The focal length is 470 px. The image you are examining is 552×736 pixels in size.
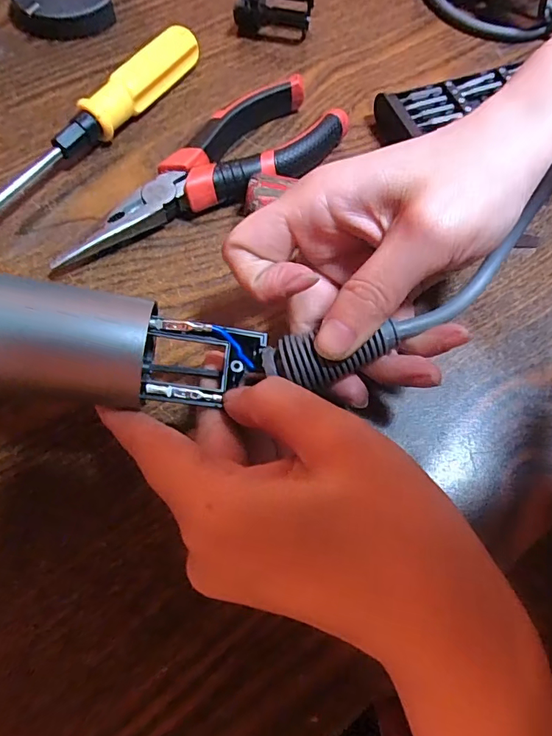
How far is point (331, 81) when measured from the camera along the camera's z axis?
0.273m

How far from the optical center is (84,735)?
0.486ft

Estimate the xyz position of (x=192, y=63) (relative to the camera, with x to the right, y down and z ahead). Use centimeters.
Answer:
(-4.7, -17.1, 26.7)

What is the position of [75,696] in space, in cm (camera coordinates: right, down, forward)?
(-6.6, 10.7, 15.2)

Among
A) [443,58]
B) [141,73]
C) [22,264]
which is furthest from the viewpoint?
[443,58]

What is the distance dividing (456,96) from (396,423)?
0.184m

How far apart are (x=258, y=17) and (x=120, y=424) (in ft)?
0.863

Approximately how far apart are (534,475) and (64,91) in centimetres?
30.5

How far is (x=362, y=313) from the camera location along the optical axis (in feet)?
0.507

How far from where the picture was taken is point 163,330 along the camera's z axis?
0.169m

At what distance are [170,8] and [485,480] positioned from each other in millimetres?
324

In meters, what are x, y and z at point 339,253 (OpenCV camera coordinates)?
(0.024, -0.042, 0.172)

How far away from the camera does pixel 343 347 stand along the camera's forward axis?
0.518 feet

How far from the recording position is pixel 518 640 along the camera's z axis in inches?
4.64

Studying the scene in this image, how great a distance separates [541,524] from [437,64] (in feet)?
0.871

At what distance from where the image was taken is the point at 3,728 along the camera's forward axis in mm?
148

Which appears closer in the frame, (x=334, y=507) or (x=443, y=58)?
(x=334, y=507)

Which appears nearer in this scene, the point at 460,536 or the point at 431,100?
the point at 460,536

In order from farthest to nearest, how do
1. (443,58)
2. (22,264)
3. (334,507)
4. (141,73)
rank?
(443,58), (141,73), (22,264), (334,507)

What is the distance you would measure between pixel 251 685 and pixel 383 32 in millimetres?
349

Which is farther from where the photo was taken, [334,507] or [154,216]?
[154,216]

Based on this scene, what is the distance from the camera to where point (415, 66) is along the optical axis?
280 millimetres

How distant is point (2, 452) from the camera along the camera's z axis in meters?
0.183
